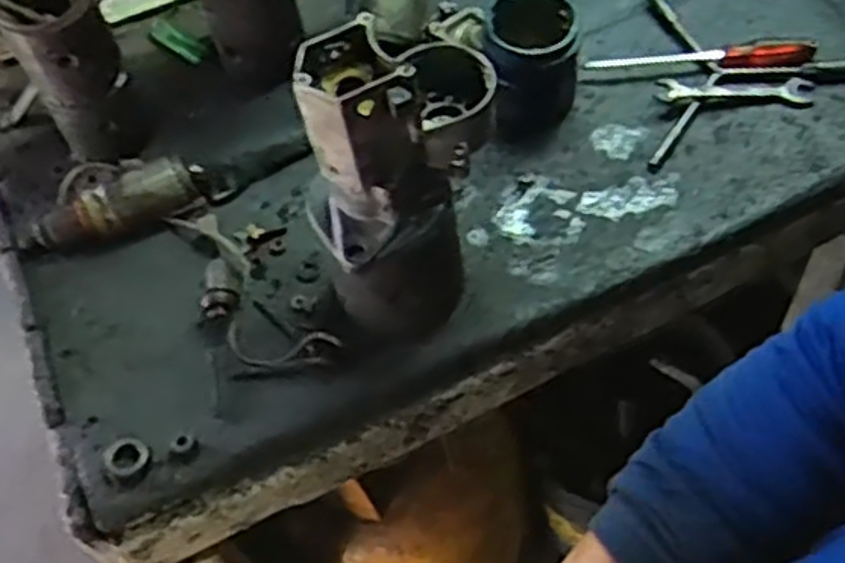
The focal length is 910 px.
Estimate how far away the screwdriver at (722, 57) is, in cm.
91.9
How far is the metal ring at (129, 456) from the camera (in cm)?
71.5
